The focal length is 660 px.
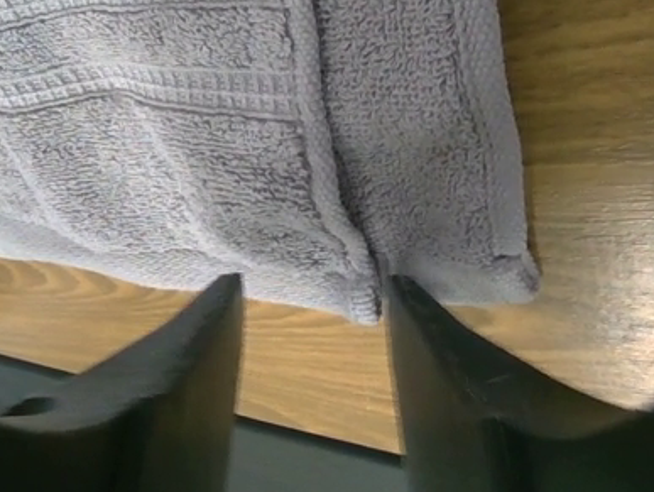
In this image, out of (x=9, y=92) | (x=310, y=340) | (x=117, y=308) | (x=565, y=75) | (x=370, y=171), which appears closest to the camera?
(x=565, y=75)

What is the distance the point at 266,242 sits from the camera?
164 mm

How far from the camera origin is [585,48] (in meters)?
0.112

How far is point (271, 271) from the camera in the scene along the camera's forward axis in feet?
0.567

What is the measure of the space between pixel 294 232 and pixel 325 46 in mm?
49

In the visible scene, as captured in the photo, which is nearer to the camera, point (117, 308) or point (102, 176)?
point (102, 176)

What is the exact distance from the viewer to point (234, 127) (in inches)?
5.77

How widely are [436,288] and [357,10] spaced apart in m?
0.070

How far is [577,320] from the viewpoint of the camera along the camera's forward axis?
15.4cm

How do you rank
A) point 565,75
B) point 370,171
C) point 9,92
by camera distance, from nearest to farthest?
point 565,75
point 370,171
point 9,92

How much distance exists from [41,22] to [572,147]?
0.417 ft

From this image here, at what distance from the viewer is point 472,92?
4.67 inches

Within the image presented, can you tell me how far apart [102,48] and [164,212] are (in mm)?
48

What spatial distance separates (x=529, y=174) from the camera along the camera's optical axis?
13.4 centimetres

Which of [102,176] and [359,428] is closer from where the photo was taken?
[102,176]

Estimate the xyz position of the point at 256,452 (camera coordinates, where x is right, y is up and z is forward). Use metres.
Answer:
(-0.030, -0.087, 0.276)

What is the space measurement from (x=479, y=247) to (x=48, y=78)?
0.388 ft

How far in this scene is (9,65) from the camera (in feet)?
0.549

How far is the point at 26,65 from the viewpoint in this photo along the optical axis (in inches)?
6.50

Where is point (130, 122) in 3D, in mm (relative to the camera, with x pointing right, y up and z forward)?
(-51, 32, 164)

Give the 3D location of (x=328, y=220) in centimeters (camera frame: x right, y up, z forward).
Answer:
(0.0, 0.6, 15.1)

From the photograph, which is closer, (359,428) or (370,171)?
(370,171)

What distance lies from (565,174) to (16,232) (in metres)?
0.189
